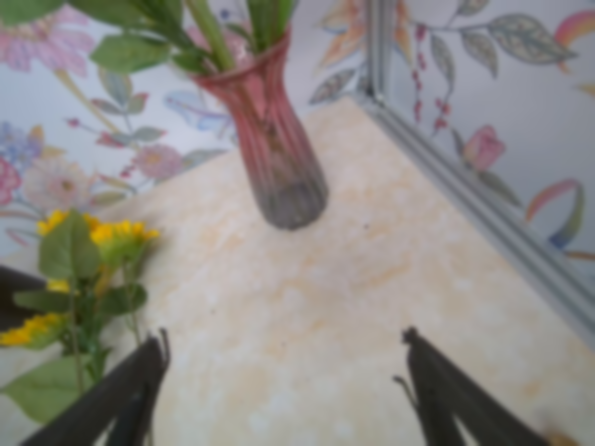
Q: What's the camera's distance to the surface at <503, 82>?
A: 11.3 inches
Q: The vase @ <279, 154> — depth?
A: 10.4 inches
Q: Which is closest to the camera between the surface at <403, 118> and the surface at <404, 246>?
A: the surface at <404, 246>
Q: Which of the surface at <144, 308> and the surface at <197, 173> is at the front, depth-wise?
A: the surface at <144, 308>
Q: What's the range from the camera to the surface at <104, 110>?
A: 15.7 inches
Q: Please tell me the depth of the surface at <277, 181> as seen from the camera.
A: 11.5 inches
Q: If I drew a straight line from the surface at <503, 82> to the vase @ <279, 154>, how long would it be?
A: 10.4 inches
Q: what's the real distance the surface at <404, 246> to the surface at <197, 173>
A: 15.5 inches
